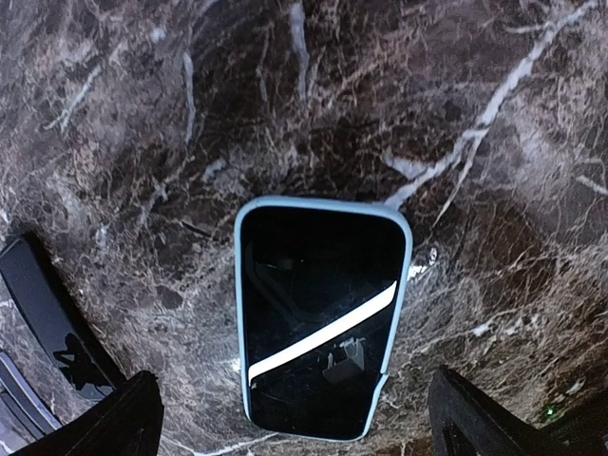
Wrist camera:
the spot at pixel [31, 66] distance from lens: 14.2 cm
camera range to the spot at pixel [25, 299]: 20.0 cm
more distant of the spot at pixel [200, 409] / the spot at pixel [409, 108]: the spot at pixel [200, 409]
